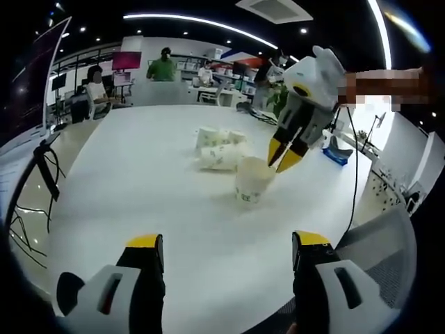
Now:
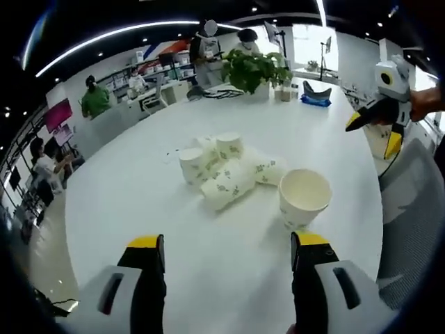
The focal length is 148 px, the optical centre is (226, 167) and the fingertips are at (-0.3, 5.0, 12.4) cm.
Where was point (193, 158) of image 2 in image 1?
[207, 131]
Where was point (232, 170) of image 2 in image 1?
[225, 148]
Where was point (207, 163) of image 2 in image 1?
[215, 140]
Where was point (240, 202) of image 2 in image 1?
[219, 173]
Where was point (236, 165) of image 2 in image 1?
[230, 147]
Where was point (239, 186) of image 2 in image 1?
[223, 159]
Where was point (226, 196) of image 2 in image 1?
[211, 160]
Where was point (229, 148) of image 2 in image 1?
[233, 139]
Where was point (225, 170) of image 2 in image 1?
[221, 146]
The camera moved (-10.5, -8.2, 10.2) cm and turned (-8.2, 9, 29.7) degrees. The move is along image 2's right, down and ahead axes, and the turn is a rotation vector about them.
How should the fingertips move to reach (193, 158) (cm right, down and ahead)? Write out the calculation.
Match in image 1: (207, 131)
Lens distortion: small
Corrected for the turn = (207, 131) rotated by (8.2, -9, -29.7) degrees = (160, 128)
Shift in x = 160 - 193 = -33 px
Pixels from centre = 160 - 226 = -66 px
Depth = (focal length * move right - pixels from centre * move ahead) / shift = (148 * (-10.5) - (-66) * 10.2) / (-33) = (-1554 - (-673.2)) / (-33) = -880.8 / (-33) = 26.7 cm
Right of the camera = (x - centre x) * depth / focal length = (193 - 226) * 26.7 / 148 = -6.0 cm
Down from the camera = (y - centre y) * depth / focal length = (158 - 167) * 26.7 / 148 = -1.6 cm
From the fingertips = (right, down, depth) - fingertips = (-6.0, -1.6, 26.7) - (-0.3, 5.0, 12.4) = (-5.7, -6.6, 14.3) cm
Between the fingers? no
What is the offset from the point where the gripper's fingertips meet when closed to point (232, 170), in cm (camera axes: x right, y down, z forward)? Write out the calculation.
Match in image 1: (225, 148)
Lens distortion: small
Corrected for the turn = (225, 148) rotated by (8.2, -9, -29.7) degrees = (187, 136)
Shift in x = 187 - 232 = -45 px
Pixels from centre = 187 - 226 = -39 px
Depth = (focal length * move right - pixels from centre * move ahead) / shift = (148 * (-10.5) - (-39) * 10.2) / (-45) = (-1554 - (-397.8)) / (-45) = -1156.2 / (-45) = 25.7 cm
Right of the camera = (x - centre x) * depth / focal length = (232 - 226) * 25.7 / 148 = 1.0 cm
Down from the camera = (y - centre y) * depth / focal length = (170 - 167) * 25.7 / 148 = 0.5 cm
From the fingertips = (right, down, depth) - fingertips = (1.0, 0.5, 25.7) - (-0.3, 5.0, 12.4) = (1.3, -4.5, 13.3) cm
Between the fingers? no
